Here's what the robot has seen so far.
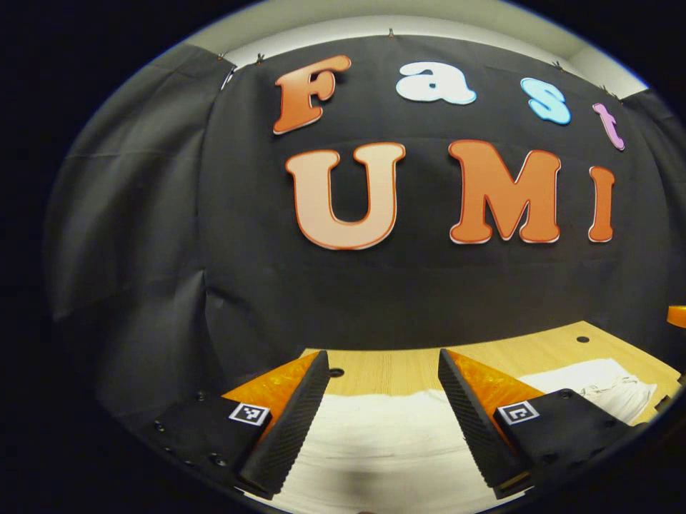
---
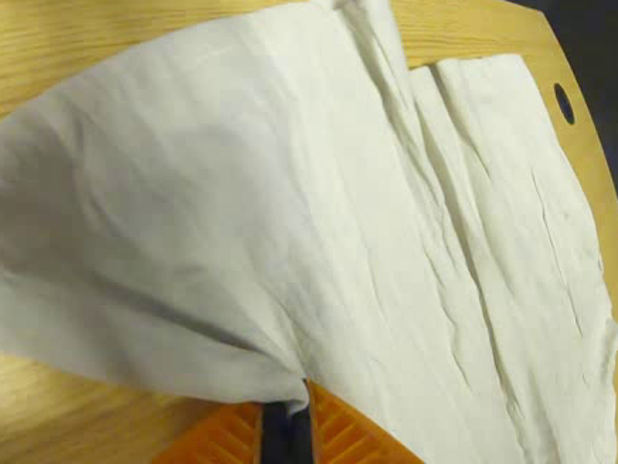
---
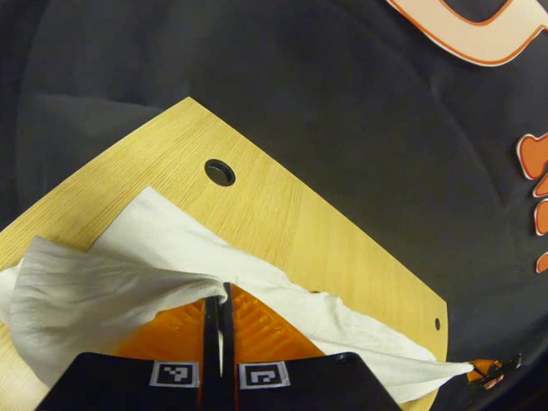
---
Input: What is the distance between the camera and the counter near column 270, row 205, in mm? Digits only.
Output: 450
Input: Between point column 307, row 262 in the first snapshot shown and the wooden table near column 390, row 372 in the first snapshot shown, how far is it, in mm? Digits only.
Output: 421
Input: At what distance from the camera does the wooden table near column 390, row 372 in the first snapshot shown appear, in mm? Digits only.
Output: 558
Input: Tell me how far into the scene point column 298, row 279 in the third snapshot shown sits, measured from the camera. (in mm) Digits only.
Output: 388
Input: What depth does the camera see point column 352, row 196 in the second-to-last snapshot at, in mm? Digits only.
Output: 194
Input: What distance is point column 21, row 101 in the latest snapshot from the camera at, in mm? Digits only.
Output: 255
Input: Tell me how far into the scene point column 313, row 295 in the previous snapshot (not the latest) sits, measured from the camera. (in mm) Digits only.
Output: 168
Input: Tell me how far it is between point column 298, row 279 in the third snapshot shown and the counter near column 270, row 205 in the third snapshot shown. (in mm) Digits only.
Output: 147
